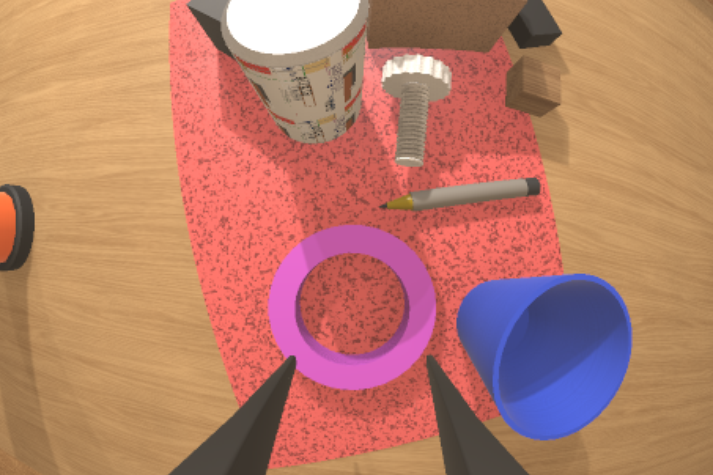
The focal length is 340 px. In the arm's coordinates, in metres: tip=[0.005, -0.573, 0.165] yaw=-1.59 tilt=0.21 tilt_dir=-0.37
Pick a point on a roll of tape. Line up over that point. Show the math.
Roll of tape: at (359, 364)
Where the gripper would land: (358, 326)
Error right in the picture ≈ -0.001 m
Error up in the picture ≈ -0.021 m
Picture right, in the arm's axes = (cos(yaw), sin(yaw)) = (cos(-1.59), sin(-1.59)) = (-0.019, -1.000)
Picture up, in the arm's axes = (-sin(yaw), cos(yaw)) = (1.000, -0.019)
Move = error right × picture right + error up × picture up = -0.001 × (-0.019, -1.000) + (-0.021) × (1.000, -0.019) = (-0.021, 0.001) m
New position = tip + move = (0.005, -0.573) + (-0.021, 0.001) = (-0.016, -0.572) m
Distance to move = √((-0.021)² + 0.001²) = 0.021 m
Lined up already (within 0.02 m)? 0.021 ≥ 0.02, so no
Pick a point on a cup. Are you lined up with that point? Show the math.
Cup: at (548, 349)
Where the gripper would land: (358, 326)
Error right in the picture ≈ 0.134 m
Error up in the picture ≈ -0.015 m
Picture right, in the arm's axes = (cos(yaw), sin(yaw)) = (cos(-1.59), sin(-1.59)) = (-0.019, -1.000)
Picture up, in the arm's axes = (-sin(yaw), cos(yaw)) = (1.000, -0.019)
Move = error right × picture right + error up × picture up = 0.134 × (-0.019, -1.000) + (-0.015) × (1.000, -0.019) = (-0.018, -0.134) m
New position = tip + move = (0.005, -0.573) + (-0.018, -0.134) = (-0.013, -0.707) m
Distance to move = √((-0.018)² + (-0.134)²) = 0.135 m
Lined up (within 0.02 m)? 0.135 ≥ 0.02, so no
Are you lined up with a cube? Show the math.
Cube: at (532, 87)
Where the gripper would land: (358, 326)
Error right in the picture ≈ 0.129 m
Error up in the picture ≈ 0.177 m
Picture right, in the arm's axes = (cos(yaw), sin(yaw)) = (cos(-1.59), sin(-1.59)) = (-0.019, -1.000)
Picture up, in the arm's axes = (-sin(yaw), cos(yaw)) = (1.000, -0.019)
Move = error right × picture right + error up × picture up = 0.129 × (-0.019, -1.000) + 0.177 × (1.000, -0.019) = (0.175, -0.132) m
New position = tip + move = (0.005, -0.573) + (0.175, -0.132) = (0.180, -0.705) m
Distance to move = √(0.175² + (-0.132)²) = 0.219 m
Lined up (within 0.02 m)? 0.219 ≥ 0.02, so no
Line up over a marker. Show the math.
Marker: at (465, 194)
Where the gripper would land: (358, 326)
Error right in the picture ≈ 0.076 m
Error up in the picture ≈ 0.094 m
Picture right, in the arm's axes = (cos(yaw), sin(yaw)) = (cos(-1.59), sin(-1.59)) = (-0.019, -1.000)
Picture up, in the arm's axes = (-sin(yaw), cos(yaw)) = (1.000, -0.019)
Move = error right × picture right + error up × picture up = 0.076 × (-0.019, -1.000) + 0.094 × (1.000, -0.019) = (0.093, -0.078) m
New position = tip + move = (0.005, -0.573) + (0.093, -0.078) = (0.098, -0.651) m
Distance to move = √(0.093² + (-0.078)²) = 0.121 m
Lined up already (within 0.02 m)? 0.121 ≥ 0.02, so no
